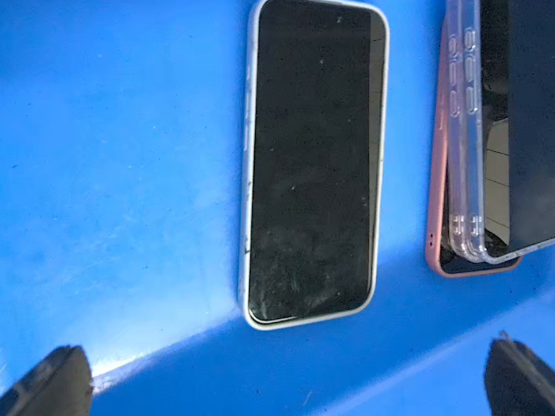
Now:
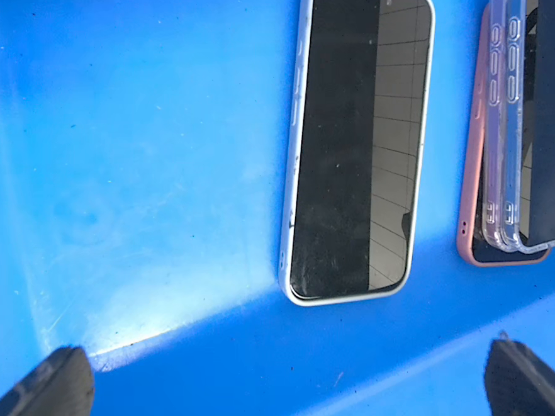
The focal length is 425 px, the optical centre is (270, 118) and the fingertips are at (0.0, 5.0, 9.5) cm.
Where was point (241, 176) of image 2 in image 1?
[195, 204]
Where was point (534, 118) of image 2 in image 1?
[504, 123]
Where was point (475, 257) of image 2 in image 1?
[443, 269]
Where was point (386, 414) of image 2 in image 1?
out of view
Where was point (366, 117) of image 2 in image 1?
[320, 138]
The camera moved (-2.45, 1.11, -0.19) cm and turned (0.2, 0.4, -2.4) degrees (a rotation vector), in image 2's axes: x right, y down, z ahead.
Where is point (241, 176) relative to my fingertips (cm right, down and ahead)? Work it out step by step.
In image 1: (195, 204)
Lens distortion: small
Corrected for the turn = (195, 204) rotated by (-0.2, -0.4, 2.4) degrees = (188, 202)
Disparity in x = 188 − 241 = -53 px
Pixels from centre = 188 − 270 = -82 px
Depth = (focal length × move right − pixels from centre × move ahead) / disparity = (425 × (-2.45) − (-82) × (-0.19)) / (-53) = (-1041.25 − 15.58) / (-53) = -1056.83 / (-53) = 19.9 cm
Right of the camera = (x − centre x) × depth / focal length = (241 − 270) × 19.9 / 425 = -1.4 cm
Down from the camera = (y − centre y) × depth / focal length = (176 − 118) × 19.9 / 425 = 2.7 cm
From the fingertips = (right, down, depth) − fingertips = (-1.4, 2.7, 19.9) − (0.0, 5.0, 9.5) = (-1.4, -2.3, 10.4) cm
Between the fingers? no
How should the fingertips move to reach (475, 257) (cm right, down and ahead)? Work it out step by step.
In image 1: (443, 269)
Lens distortion: small
Corrected for the turn = (443, 269) rotated by (-0.2, -0.4, 2.4) degrees = (433, 277)
Disparity in x = 433 − 475 = -42 px
Pixels from centre = 433 − 270 = 163 px
Depth = (focal length × move right − pixels from centre × move ahead) / disparity = (425 × (-2.45) − 163 × (-0.19)) / (-42) = (-1041.25 − (-30.97)) / (-42) = -1010.28 / (-42) = 24.1 cm
Right of the camera ≈ 11.5 cm
Down from the camera ≈ 7.4 cm
From the fingertips = (right, down, depth) − fingertips = (11.5, 7.4, 24.1) − (0.0, 5.0, 9.5) = (11.5, 2.4, 14.6) cm
Between the fingers? no
